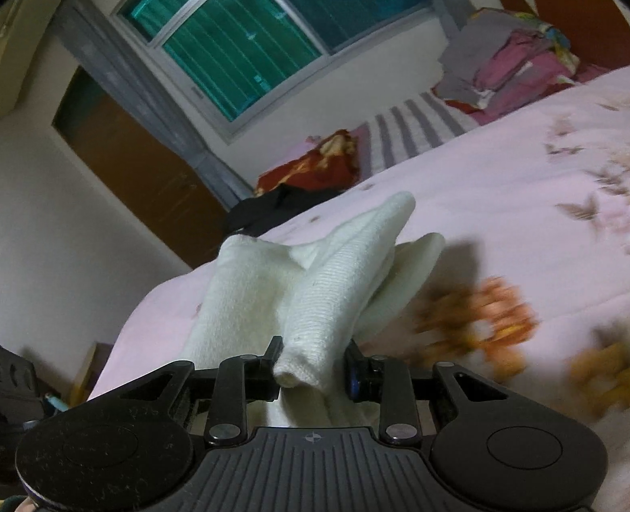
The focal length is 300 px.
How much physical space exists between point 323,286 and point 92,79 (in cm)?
262.9

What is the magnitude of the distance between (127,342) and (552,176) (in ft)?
3.061

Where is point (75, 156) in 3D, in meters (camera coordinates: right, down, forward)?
(-2.138, -0.936, 1.969)

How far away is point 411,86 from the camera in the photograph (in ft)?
4.949

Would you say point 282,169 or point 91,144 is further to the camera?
point 91,144

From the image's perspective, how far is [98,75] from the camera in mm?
1365

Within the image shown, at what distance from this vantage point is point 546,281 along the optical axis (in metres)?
0.189

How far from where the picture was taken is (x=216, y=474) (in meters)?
0.042

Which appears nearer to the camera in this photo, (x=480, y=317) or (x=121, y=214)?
(x=480, y=317)

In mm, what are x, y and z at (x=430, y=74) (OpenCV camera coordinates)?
(671, -1064, 1436)

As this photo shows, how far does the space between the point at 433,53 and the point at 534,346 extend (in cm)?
179.1

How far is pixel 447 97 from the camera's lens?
1.196m

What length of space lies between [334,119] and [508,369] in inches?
71.05

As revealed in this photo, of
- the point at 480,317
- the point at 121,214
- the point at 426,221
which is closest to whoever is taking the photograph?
the point at 480,317

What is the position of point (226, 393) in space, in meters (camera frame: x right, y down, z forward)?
(-0.023, 0.035, 0.070)

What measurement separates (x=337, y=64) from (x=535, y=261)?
68.29 inches

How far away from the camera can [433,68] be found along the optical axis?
1407mm

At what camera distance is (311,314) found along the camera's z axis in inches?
5.01

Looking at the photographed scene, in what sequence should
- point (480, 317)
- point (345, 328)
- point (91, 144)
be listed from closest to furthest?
point (345, 328), point (480, 317), point (91, 144)

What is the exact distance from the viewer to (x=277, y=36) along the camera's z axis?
57.42 inches

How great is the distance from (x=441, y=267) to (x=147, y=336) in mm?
647

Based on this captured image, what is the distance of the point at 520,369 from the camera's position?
0.532 feet

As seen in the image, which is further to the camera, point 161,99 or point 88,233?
point 88,233
